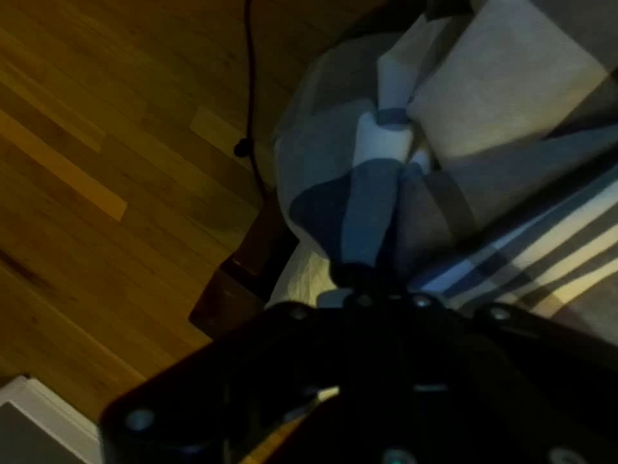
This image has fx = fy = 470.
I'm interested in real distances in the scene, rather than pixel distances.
**What's the straight distance from point (459, 234) over to point (35, 307)?**
59.7 inches.

**Taking depth into account, what's the distance between point (461, 218) and point (44, 211)?**
53.0 inches.

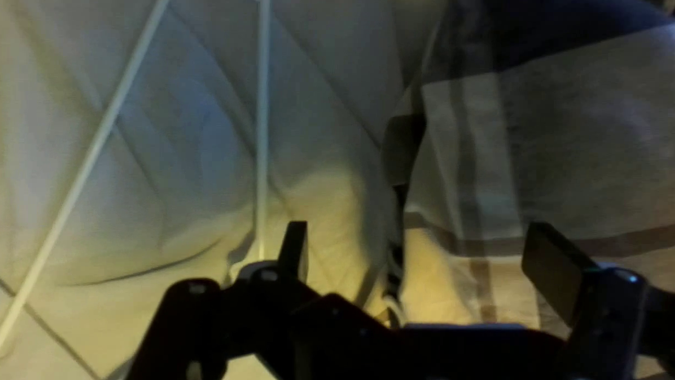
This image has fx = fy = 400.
**What's the straight distance from point (598, 306) over to point (449, 54)?**
4.5 inches.

**Taking depth into account, what's the distance between point (337, 177) and point (554, 91)?**
5.7 inches.

